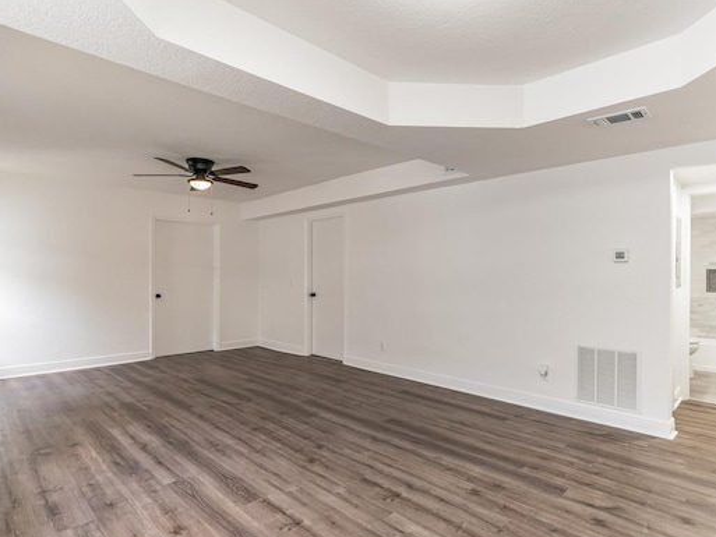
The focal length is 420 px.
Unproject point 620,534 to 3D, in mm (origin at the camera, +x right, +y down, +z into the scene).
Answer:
(1299, 1317, 1999)

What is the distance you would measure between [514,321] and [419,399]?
4.13ft

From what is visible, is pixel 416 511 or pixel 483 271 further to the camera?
pixel 483 271

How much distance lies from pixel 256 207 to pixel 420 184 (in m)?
3.50

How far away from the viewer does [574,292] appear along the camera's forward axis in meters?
3.77

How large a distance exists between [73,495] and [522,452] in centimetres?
287

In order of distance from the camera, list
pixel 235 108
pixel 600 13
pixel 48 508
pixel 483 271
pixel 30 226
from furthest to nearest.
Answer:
pixel 30 226 > pixel 483 271 > pixel 235 108 > pixel 48 508 > pixel 600 13

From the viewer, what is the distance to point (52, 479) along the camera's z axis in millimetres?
2717

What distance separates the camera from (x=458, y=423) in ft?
11.7

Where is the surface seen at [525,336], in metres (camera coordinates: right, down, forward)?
(1.68, 0.68, 4.09)

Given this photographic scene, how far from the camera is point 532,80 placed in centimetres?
272

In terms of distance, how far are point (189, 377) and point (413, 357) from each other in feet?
9.19

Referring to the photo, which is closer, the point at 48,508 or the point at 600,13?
the point at 600,13

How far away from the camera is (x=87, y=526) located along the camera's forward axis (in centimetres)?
221

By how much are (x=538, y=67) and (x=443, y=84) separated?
1.96 feet

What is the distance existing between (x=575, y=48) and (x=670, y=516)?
261 cm

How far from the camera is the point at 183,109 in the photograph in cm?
322

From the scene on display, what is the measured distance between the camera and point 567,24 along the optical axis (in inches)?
81.3

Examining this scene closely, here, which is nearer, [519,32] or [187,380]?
[519,32]

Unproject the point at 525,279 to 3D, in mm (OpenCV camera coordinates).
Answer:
(1685, 112, 4110)

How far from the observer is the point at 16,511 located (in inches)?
93.0

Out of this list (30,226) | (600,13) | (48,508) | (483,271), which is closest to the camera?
(600,13)

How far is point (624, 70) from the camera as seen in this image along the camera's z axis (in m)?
2.34
